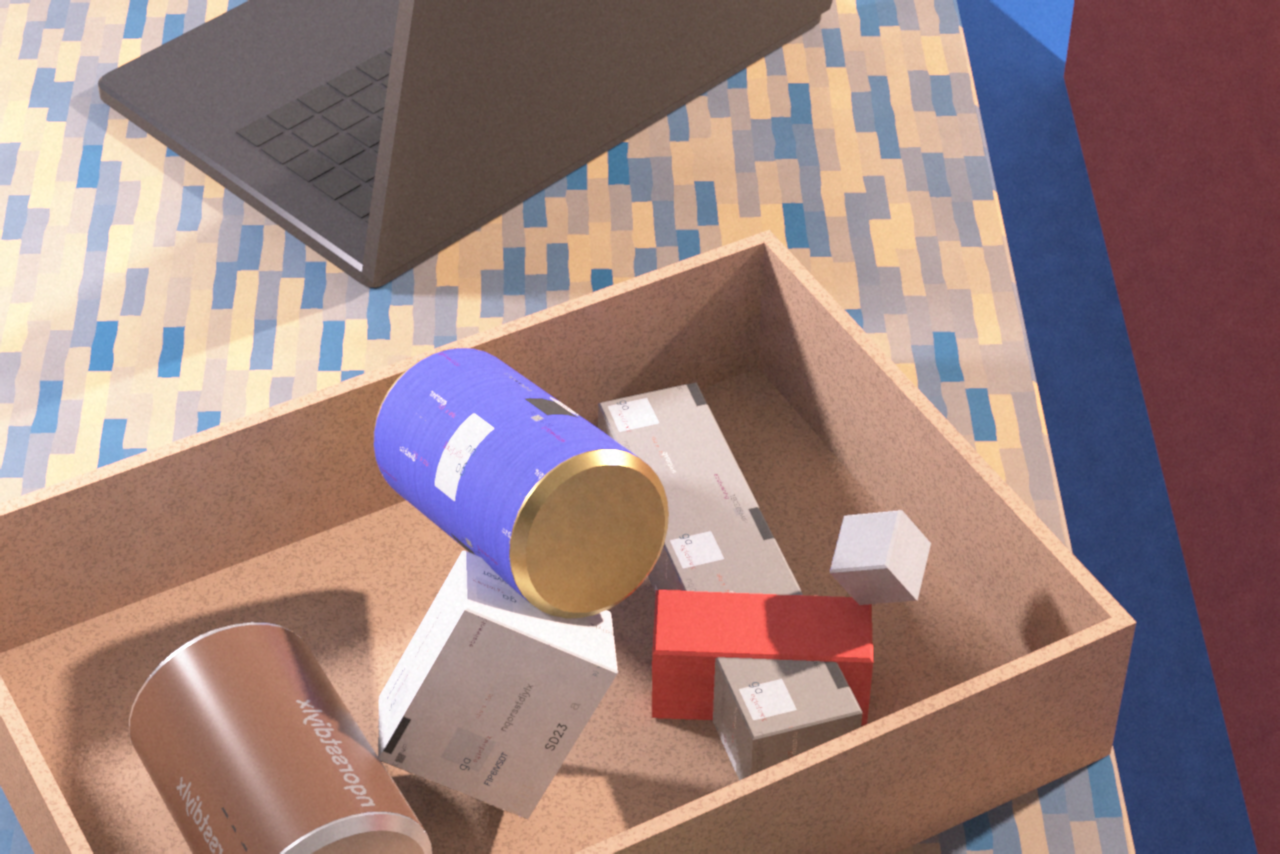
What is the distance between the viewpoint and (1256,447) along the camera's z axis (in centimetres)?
217.6

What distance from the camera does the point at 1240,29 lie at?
2201mm

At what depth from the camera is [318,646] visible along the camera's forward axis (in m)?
1.10

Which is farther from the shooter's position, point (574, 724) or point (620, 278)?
point (620, 278)

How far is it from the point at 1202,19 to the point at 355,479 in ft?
4.53

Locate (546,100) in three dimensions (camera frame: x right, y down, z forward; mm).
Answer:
(-43, -149, 1255)

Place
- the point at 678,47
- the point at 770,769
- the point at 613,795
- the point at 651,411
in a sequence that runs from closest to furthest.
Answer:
1. the point at 770,769
2. the point at 613,795
3. the point at 651,411
4. the point at 678,47

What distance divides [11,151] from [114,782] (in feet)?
1.34

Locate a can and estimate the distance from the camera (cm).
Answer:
[521,482], 98.5 cm

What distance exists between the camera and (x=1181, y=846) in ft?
7.22

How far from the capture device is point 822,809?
3.227 ft

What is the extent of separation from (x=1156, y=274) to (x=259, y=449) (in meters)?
1.56

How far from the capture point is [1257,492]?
7.136 ft

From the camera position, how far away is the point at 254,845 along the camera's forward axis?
94.3 cm

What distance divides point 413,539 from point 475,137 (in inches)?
7.79

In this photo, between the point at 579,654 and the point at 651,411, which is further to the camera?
the point at 651,411

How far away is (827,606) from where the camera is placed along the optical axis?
1062mm

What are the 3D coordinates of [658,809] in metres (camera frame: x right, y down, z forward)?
(0.007, 0.144, 1.039)
